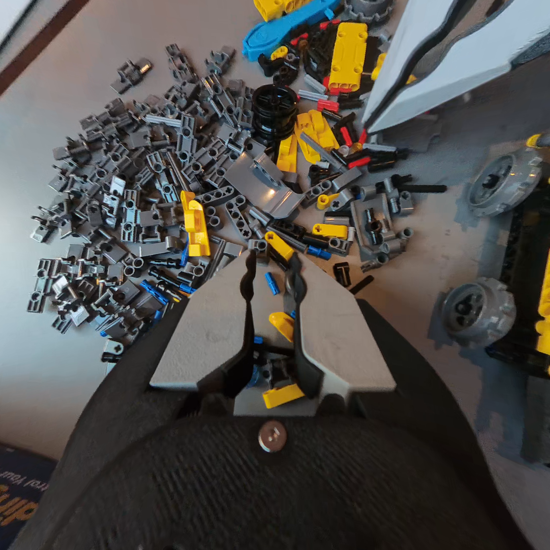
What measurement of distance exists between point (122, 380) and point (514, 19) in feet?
0.637

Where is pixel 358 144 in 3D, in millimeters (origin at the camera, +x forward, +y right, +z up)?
(169, 61, 96)

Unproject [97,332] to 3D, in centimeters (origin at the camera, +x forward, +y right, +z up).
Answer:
(16.0, -12.3, -4.0)

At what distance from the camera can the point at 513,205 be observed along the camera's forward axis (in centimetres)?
13.2

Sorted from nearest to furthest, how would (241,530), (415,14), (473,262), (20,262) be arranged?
(241,530) → (415,14) → (473,262) → (20,262)

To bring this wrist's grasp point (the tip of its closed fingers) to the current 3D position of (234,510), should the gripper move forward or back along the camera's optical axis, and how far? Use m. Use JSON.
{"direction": "back", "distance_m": 0.112}

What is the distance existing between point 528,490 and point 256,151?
10.25 inches

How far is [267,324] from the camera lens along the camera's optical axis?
0.154 metres

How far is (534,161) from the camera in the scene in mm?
121

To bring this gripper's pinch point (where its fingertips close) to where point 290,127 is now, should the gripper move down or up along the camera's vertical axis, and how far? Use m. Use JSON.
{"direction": "up", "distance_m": 0.090}

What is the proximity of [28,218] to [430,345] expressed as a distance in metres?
0.304

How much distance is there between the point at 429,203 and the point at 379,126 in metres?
0.063

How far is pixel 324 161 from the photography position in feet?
0.556

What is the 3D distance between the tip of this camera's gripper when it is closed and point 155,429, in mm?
114

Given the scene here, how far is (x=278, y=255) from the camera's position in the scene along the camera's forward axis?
0.515 ft

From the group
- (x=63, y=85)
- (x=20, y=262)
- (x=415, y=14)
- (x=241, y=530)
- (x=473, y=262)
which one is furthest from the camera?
(x=63, y=85)

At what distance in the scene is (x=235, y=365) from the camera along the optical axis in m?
0.069

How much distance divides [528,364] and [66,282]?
27.3cm

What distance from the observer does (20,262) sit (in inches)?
6.82

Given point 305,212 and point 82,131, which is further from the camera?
point 82,131

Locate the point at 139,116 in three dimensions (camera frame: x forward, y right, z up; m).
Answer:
(0.182, -0.107, 0.125)

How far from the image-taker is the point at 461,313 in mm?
127

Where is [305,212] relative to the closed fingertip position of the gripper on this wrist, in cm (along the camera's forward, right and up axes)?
(1.4, 2.2, 3.0)

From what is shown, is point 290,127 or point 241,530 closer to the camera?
point 241,530

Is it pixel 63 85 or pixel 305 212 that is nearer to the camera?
pixel 305 212

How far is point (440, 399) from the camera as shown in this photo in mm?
60

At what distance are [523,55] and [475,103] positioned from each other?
97 mm
